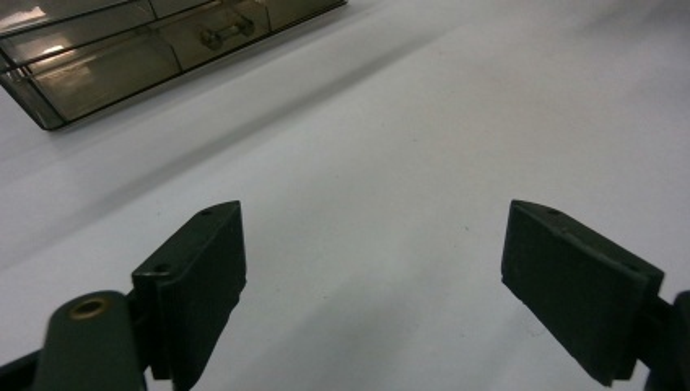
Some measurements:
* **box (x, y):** (121, 48)
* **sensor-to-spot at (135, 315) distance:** 6.3 centimetres
